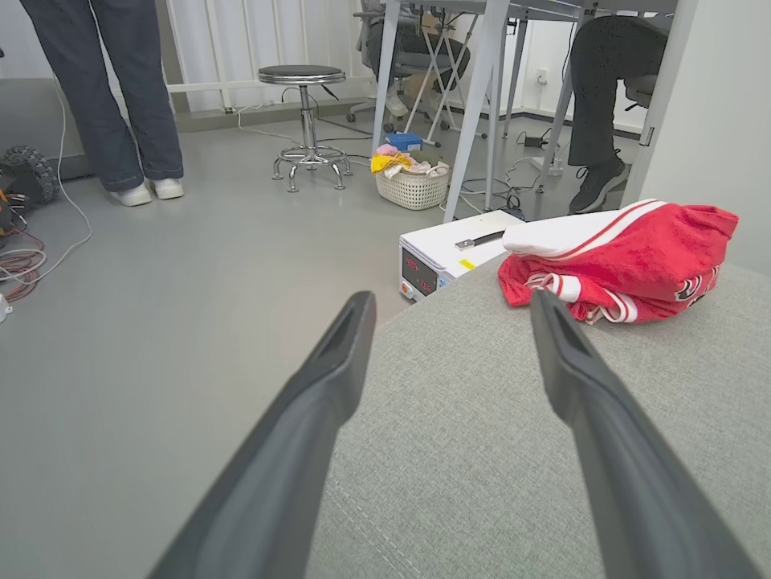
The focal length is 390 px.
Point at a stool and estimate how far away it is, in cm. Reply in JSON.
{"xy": [295, 75], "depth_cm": 139.7}
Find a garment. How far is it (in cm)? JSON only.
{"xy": [67, 25], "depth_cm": 101.2}
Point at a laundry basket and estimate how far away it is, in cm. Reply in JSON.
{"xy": [417, 191], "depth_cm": 142.8}
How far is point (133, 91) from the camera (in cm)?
121.1
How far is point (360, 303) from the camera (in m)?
0.102
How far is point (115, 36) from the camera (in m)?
1.102
